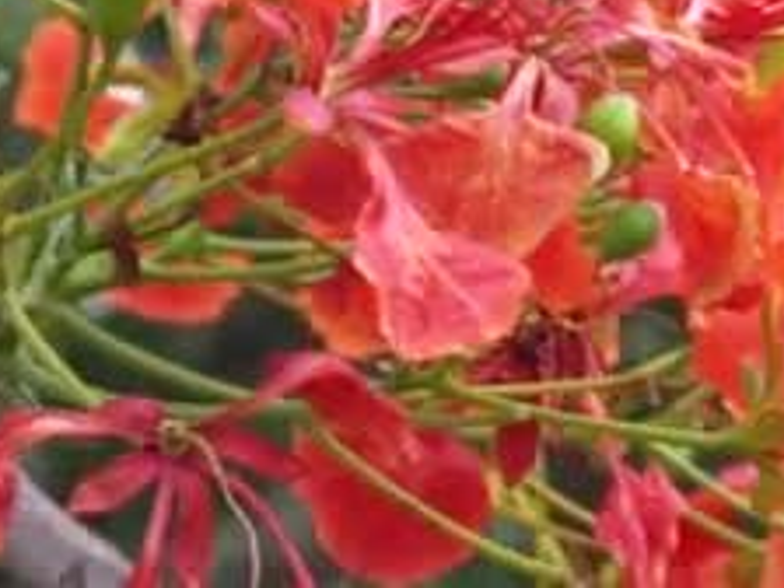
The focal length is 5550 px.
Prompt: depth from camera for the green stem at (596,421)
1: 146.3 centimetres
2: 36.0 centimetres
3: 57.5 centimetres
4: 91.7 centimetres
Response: 4

